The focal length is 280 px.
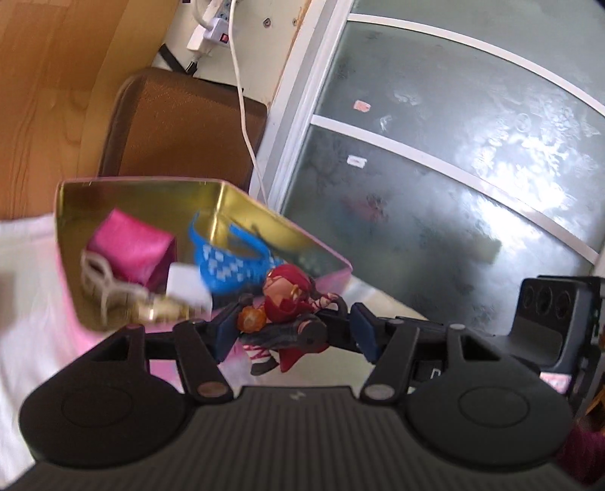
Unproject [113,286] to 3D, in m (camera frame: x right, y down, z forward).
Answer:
(-0.171, 0.040, 0.225)

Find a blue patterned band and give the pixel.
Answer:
(231, 261)

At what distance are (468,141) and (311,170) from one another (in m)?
0.346

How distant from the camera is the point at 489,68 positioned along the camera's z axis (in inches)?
14.28

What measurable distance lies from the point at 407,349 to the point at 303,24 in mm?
731

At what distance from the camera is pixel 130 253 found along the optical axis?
0.892 ft

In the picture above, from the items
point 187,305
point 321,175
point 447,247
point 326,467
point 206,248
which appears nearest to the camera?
point 326,467

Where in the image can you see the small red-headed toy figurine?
[286, 298]

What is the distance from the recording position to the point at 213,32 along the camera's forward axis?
34.0cm

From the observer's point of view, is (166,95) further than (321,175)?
No

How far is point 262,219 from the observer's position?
17.77 inches

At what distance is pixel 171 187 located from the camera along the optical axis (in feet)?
1.417

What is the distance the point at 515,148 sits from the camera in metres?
0.373

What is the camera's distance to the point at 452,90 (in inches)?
16.45

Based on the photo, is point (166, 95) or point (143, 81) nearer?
point (143, 81)

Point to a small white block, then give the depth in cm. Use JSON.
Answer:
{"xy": [187, 285], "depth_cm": 26.4}

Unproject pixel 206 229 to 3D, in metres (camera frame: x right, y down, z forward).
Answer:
(-0.155, -0.024, 0.475)

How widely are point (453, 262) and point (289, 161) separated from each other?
0.416 meters

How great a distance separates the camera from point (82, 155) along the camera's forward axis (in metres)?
0.332

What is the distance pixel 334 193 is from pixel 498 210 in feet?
1.121

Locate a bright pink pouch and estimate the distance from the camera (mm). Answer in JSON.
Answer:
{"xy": [131, 246], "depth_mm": 275}
